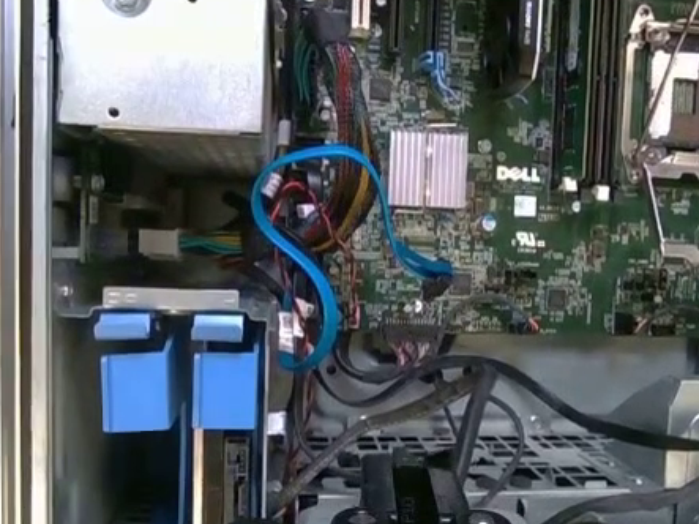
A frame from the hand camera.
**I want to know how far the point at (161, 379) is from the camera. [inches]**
Depth: 8.1 in.

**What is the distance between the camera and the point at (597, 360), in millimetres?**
The point at (597, 360) sits about 382 mm away.

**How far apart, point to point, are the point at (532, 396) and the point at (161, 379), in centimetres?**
24.4 cm or so.

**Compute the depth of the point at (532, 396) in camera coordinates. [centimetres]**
37.3 cm from the camera.

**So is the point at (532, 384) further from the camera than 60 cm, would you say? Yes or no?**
No.

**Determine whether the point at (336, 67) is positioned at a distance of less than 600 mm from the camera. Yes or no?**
Yes.

